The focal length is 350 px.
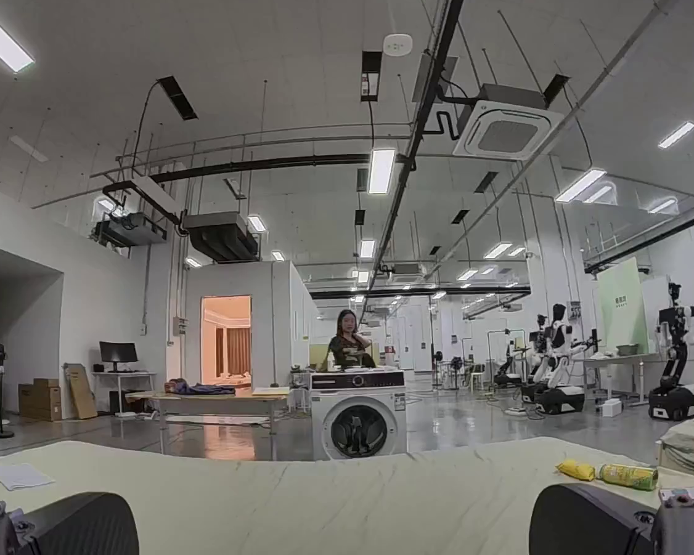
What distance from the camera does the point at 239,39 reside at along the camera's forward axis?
4.238m

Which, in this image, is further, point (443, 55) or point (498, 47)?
point (498, 47)

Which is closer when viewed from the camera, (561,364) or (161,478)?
(161,478)

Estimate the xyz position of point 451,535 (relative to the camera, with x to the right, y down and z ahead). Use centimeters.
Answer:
(19.9, 47.0, 50.9)

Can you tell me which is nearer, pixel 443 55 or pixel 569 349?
pixel 443 55

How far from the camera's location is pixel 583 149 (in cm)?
668.2

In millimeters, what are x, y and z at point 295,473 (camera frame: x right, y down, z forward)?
(-156, 592, 943)

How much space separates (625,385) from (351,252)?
735.8 centimetres

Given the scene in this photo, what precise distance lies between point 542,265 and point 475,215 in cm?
342.5

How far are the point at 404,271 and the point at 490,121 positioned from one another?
571.0cm

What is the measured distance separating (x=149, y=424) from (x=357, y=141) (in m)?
6.345

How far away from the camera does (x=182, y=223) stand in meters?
5.961

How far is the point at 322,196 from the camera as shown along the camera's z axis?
361.11 inches

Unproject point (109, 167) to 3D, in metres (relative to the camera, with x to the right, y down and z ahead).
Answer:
(-5.378, -2.677, 6.644)

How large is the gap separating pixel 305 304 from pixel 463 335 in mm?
4042

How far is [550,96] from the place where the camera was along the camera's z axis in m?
5.222

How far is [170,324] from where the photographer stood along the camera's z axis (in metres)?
6.402

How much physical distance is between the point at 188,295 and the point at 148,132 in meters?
3.559

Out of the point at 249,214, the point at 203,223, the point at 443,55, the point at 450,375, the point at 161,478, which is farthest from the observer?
the point at 249,214

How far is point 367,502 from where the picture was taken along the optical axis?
0.697 meters

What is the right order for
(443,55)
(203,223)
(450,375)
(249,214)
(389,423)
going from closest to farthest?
(389,423)
(443,55)
(203,223)
(450,375)
(249,214)

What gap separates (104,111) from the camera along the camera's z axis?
5014 millimetres

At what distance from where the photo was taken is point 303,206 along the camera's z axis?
374.00 inches
